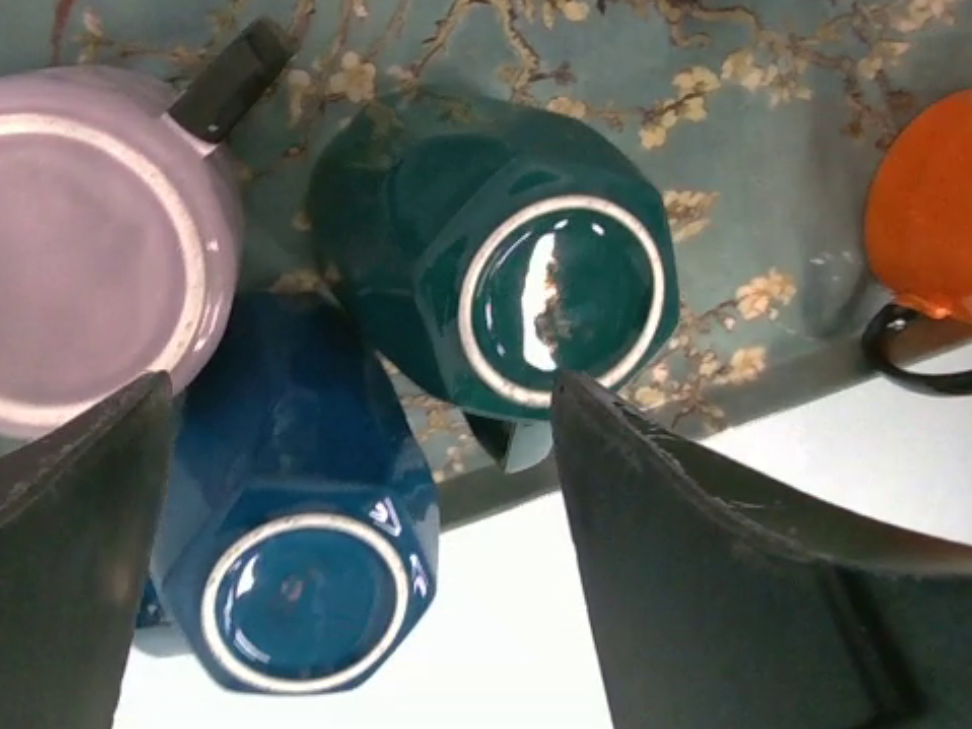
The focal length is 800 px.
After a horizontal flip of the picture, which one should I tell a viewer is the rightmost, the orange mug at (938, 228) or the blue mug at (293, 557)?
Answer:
the blue mug
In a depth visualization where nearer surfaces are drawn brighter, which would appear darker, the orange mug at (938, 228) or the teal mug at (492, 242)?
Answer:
the orange mug
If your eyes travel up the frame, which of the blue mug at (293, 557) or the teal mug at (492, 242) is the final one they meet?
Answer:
the teal mug
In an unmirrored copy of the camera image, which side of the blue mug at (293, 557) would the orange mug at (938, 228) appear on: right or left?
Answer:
right
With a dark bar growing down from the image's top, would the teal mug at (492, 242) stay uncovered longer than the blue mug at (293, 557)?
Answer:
no
